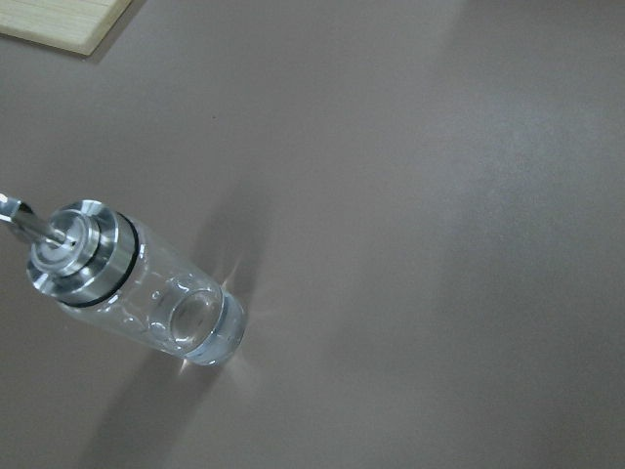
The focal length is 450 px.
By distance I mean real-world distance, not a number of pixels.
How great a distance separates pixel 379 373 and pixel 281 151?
21.6cm

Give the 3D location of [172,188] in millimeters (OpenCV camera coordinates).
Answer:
(-135, -43, 431)

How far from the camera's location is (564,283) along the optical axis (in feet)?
1.065

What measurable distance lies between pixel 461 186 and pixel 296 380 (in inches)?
7.99

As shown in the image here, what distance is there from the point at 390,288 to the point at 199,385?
0.165 meters

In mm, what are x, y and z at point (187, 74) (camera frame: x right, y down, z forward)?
(-136, -171, 488)

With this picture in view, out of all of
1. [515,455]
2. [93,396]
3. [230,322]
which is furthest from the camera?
[93,396]

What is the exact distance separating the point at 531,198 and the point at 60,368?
0.411 metres

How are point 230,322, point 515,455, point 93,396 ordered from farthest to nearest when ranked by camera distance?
point 93,396, point 230,322, point 515,455

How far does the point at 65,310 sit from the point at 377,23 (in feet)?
1.286

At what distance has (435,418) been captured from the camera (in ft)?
1.009

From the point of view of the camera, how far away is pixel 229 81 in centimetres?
47.1

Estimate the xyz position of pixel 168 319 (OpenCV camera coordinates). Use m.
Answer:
(-0.086, 0.051, 0.267)

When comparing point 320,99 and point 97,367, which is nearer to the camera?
point 97,367

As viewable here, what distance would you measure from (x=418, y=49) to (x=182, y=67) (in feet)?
0.827

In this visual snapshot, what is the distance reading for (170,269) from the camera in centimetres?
26.0

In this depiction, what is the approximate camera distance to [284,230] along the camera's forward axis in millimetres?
388

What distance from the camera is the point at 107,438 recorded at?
1.141ft

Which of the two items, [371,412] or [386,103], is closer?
[371,412]

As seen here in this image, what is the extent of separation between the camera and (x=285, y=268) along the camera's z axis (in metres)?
0.374

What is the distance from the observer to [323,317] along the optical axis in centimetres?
35.1

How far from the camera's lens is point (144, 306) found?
0.244 meters

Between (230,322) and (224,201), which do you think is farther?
(224,201)
